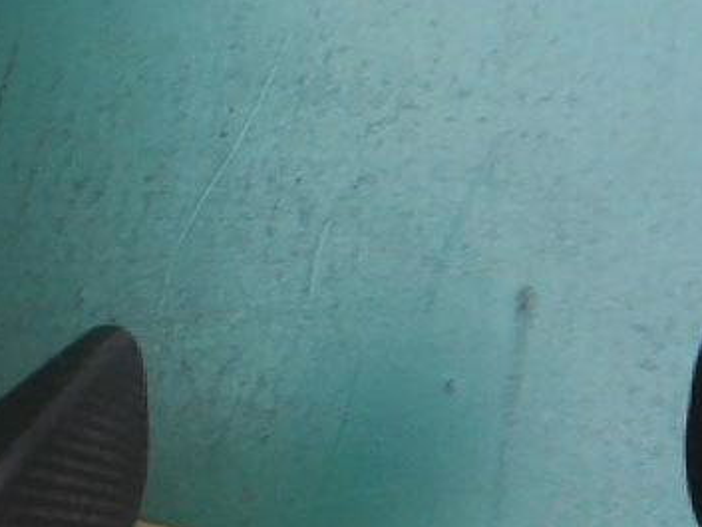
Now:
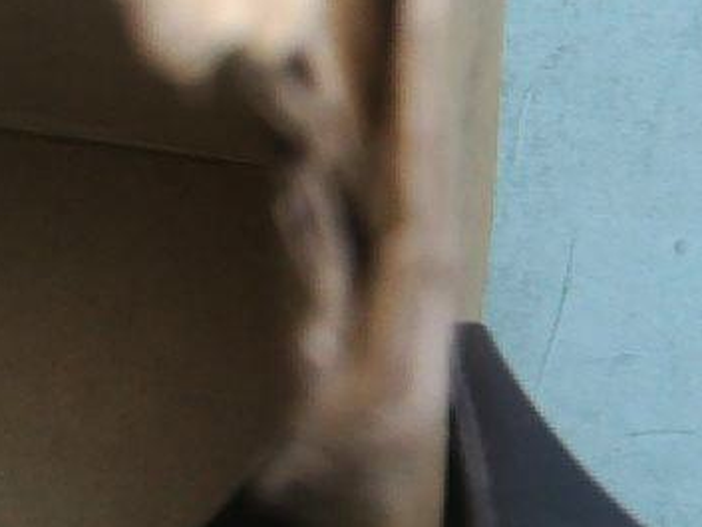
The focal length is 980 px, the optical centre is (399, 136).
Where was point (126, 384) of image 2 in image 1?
out of view
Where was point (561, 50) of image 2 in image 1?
[363, 183]
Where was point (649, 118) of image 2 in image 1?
[437, 256]
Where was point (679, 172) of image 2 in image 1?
[458, 311]
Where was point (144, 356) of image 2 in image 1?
out of view
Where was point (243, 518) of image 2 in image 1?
on the gripper
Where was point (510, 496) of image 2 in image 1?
on the gripper
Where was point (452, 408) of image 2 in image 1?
on the gripper
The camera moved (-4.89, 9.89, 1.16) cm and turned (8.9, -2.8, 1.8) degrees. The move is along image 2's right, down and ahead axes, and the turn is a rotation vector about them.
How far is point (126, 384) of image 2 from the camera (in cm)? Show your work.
Same point in image 1: out of view, so can't triangulate
Estimated depth ≈ 23.2 cm
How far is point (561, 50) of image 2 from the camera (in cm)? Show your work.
Same point in image 1: (363, 183)
Lens distortion: small
Corrected for the turn = (363, 183) rotated by (-8.9, 2.8, -1.8) degrees = (415, 338)
Parallax in y = 338 − 50 = 288 px
Pixels from centre = 338 − 136 = 202 px
Depth = (focal length × move down − pixels from centre × move ahead) ÷ parallax = (980 × 9.89 − 202 × 1.16) ÷ 288 = (9692.2 − 234.32) ÷ 288 = 9457.88 ÷ 288 = 32.8 cm
